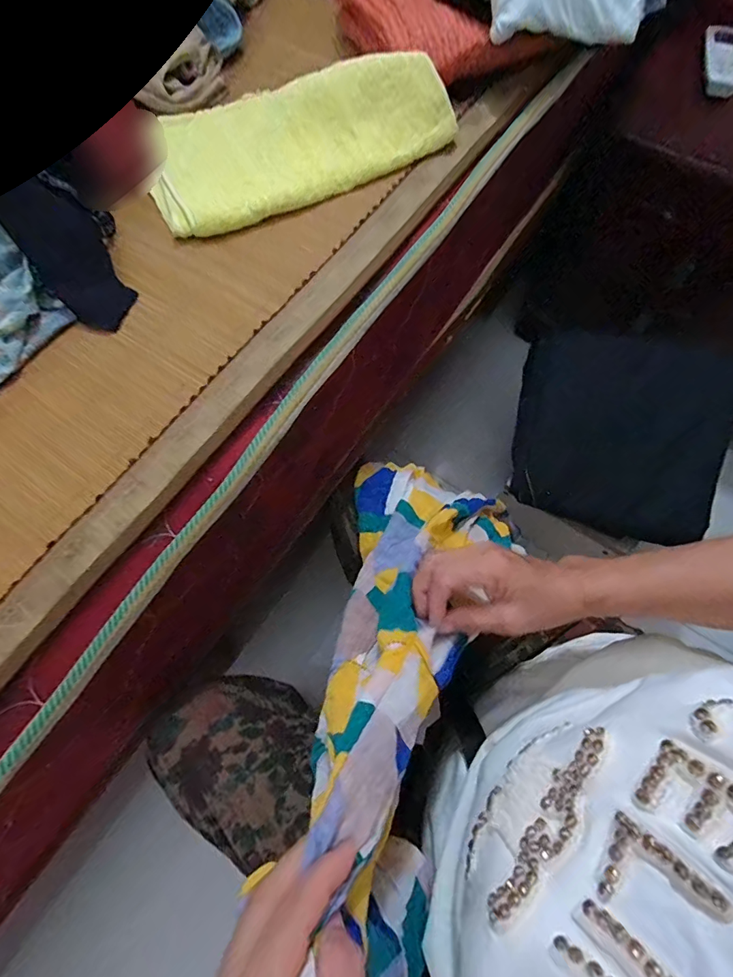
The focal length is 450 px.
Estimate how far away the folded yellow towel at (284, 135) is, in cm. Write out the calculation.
Edge pixels: (150, 191), (447, 95)
Physical size ≈ 35.2 cm
Size in pixels = √((447 − 150)² + (191 − 95)²) = 312 px
Distance from the camera = focal length × physical size / size in pixels = 450 × 35.2 / 312 = 50.8 cm
